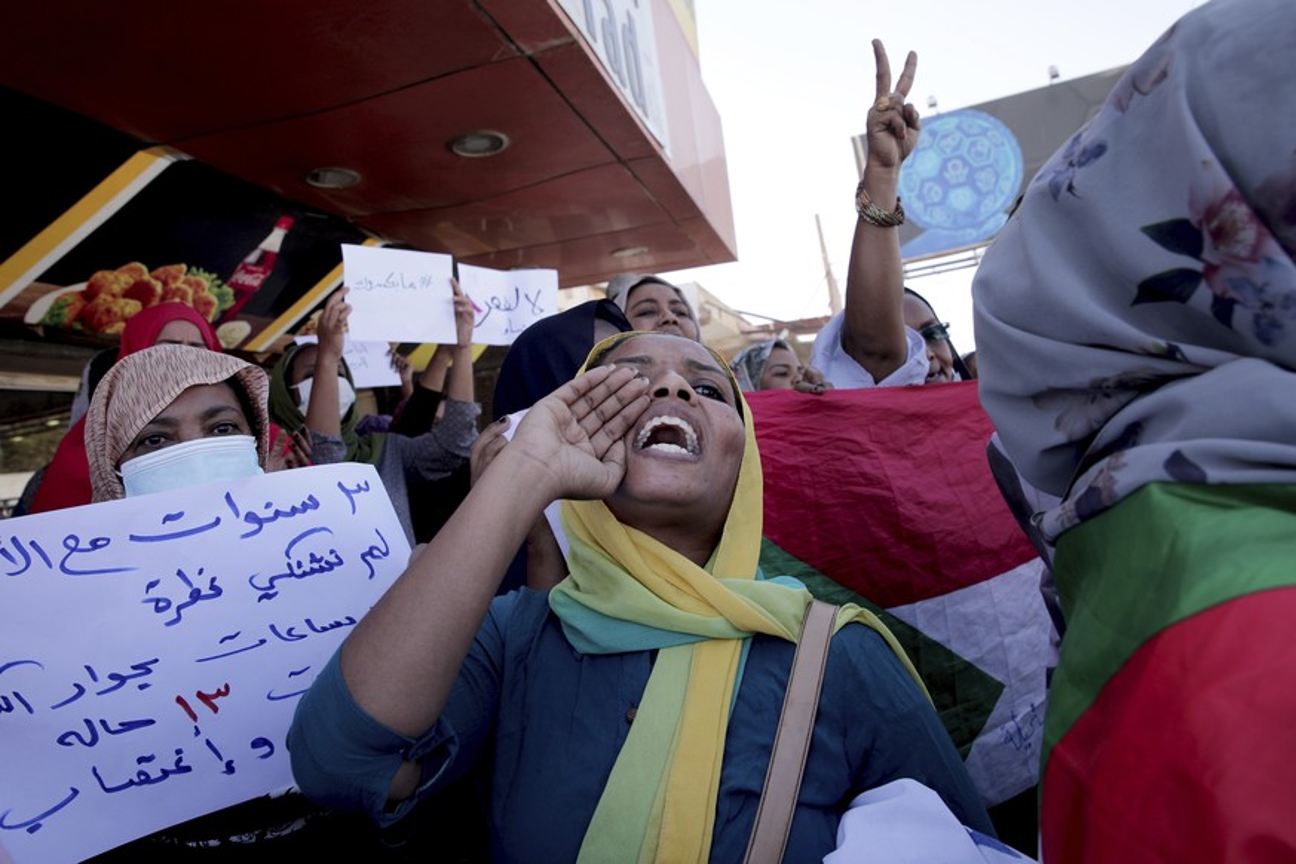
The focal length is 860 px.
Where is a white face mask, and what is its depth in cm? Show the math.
Pixel: (192, 465)
Edge pixels: (122, 478), (256, 452)
Apparent size = √((256 - 122)² + (478 - 452)²) = 136 px
Real size ≈ 14.0 cm
Depth = focal length × real size / apparent size = 860 × 14.0 / 136 = 88.5 cm
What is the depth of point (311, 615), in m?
0.825
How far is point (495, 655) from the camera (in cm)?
78.4
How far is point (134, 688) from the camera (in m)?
0.748
